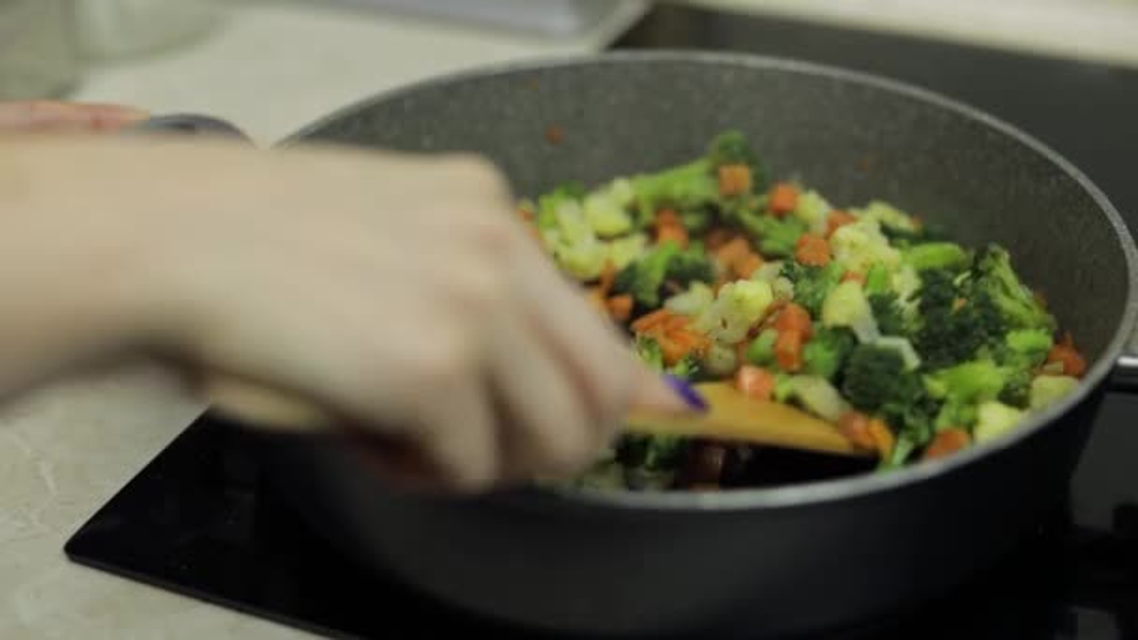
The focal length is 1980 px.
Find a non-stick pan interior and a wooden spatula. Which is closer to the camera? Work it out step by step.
Non-stick pan interior: at (790, 145), depth ≈ 76.0 cm
Wooden spatula: at (708, 423), depth ≈ 55.2 cm
Depths: 55.2 < 76.0
Closer to the camera: wooden spatula
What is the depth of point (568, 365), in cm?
46.7
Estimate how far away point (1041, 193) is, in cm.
66.7
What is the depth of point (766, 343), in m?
0.611
